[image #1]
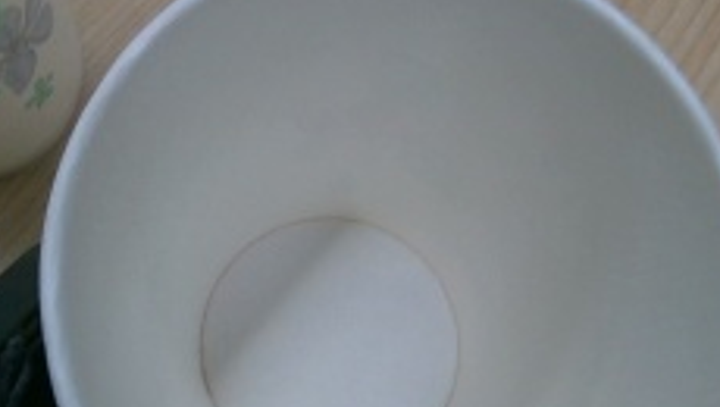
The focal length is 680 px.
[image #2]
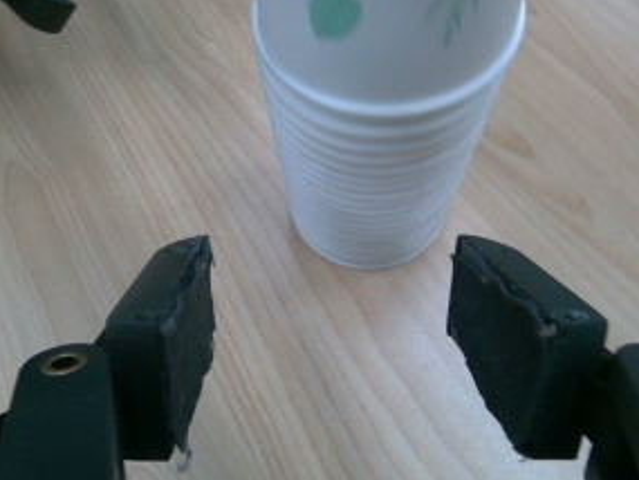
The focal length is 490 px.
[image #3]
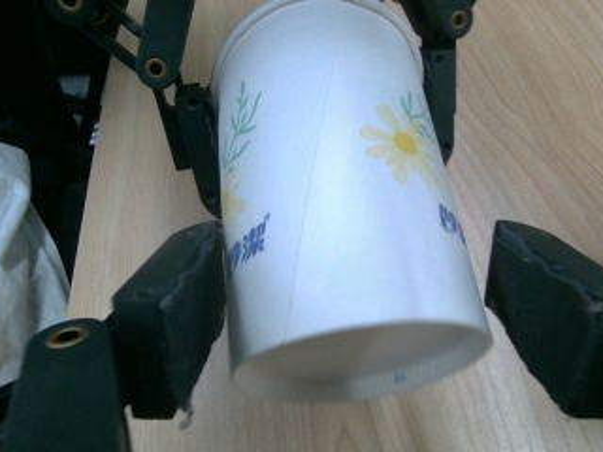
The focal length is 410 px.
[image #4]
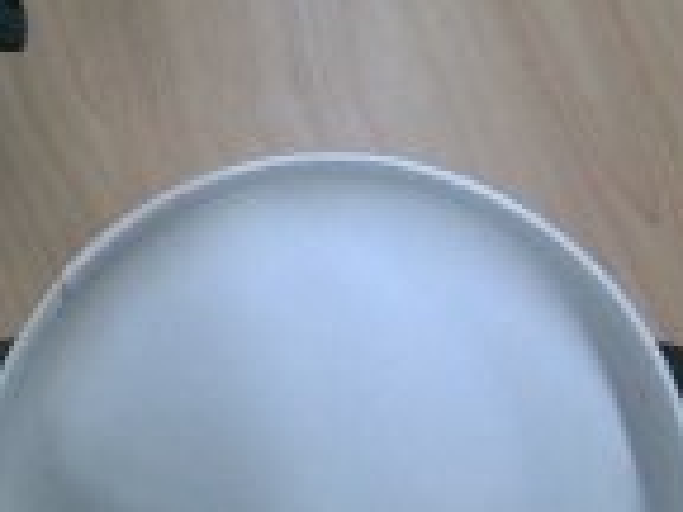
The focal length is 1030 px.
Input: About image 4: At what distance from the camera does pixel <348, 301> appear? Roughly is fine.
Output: 8 cm from the camera.
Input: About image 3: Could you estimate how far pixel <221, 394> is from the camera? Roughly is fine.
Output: Pixel <221, 394> sits about 18 cm away.
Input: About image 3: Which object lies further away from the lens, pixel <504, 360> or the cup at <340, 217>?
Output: Pixel <504, 360>.
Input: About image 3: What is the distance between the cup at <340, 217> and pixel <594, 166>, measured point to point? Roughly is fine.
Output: Roughly 18 cm in a straight line.
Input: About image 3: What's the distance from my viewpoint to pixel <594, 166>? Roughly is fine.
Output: Estimated at 20 cm.
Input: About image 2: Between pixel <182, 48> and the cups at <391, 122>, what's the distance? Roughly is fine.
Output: I get 20 cm.
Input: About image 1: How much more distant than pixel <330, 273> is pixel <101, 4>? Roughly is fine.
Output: About 2 cm further away.
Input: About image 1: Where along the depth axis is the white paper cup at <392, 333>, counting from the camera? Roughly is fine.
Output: Maybe 13 cm.
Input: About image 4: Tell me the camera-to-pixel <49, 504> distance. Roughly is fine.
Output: Roughly 8 cm.
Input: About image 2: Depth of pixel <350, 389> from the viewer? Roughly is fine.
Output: 20 cm, roughly.
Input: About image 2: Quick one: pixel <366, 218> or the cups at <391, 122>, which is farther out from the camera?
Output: pixel <366, 218>
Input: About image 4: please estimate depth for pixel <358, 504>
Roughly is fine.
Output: It's about 8 cm away.
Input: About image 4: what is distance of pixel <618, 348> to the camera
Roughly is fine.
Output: Roughly 8 cm.
